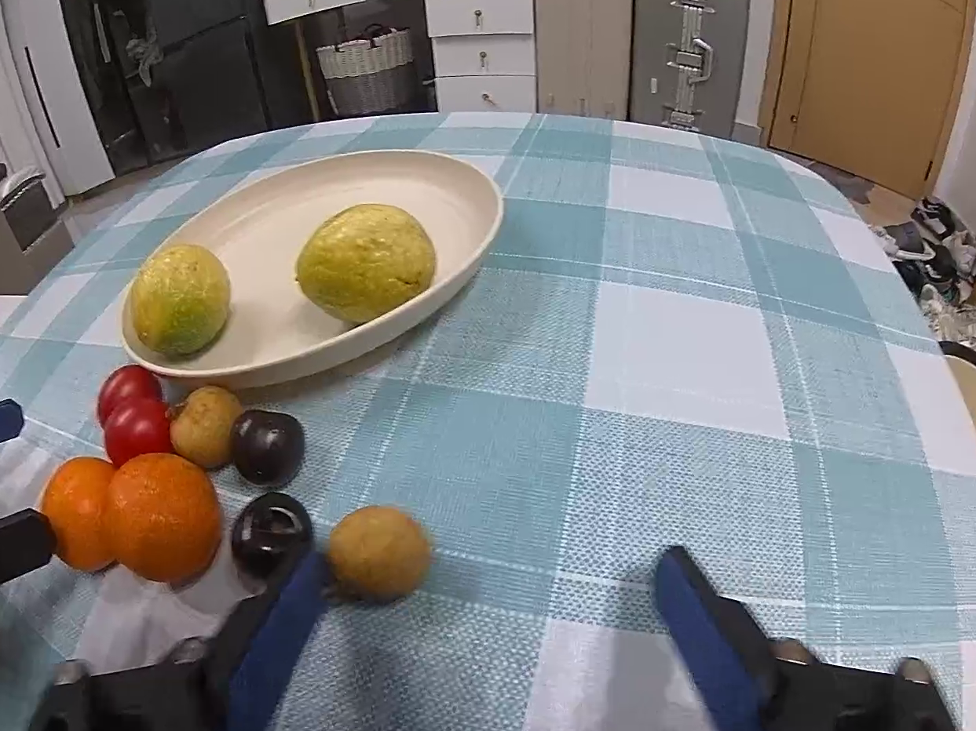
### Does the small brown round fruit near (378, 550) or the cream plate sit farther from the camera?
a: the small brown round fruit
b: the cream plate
b: the cream plate

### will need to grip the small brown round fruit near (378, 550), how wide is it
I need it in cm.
2.8 cm.

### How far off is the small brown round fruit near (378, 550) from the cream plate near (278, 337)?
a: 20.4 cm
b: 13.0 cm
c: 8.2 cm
b: 13.0 cm

